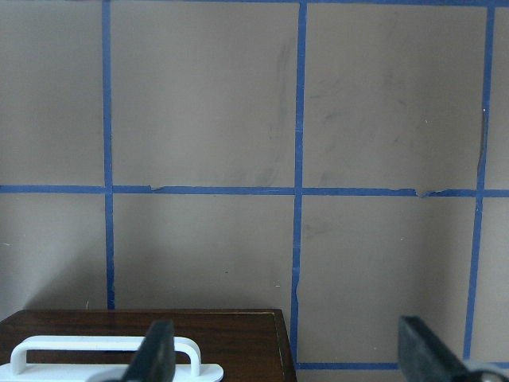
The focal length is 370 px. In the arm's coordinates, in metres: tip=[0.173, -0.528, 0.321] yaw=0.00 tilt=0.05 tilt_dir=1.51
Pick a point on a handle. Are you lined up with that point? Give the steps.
Handle: at (37, 342)
Spot straight below the gripper: (265, 225)
Gap right in the picture ≈ -0.206 m
Gap up in the picture ≈ -0.078 m
Picture right, in the arm's axes = (cos(yaw), sin(yaw)) = (cos(0.00), sin(0.00)) = (1.000, 0.000)
Picture up, in the arm's axes = (-sin(yaw), cos(yaw)) = (0.000, 1.000)
Move = gap right * picture right + gap up * picture up = -0.206 * (1.000, 0.000) + (-0.078) * (0.000, 1.000) = (-0.206, -0.078) m
New position = tip + move = (0.173, -0.528) + (-0.206, -0.078) = (-0.033, -0.606) m
Length of the move = sqrt((-0.206)^2 + (-0.078)^2) = 0.220 m
Lined up (within 0.02 m)? 0.220 >= 0.02, so no
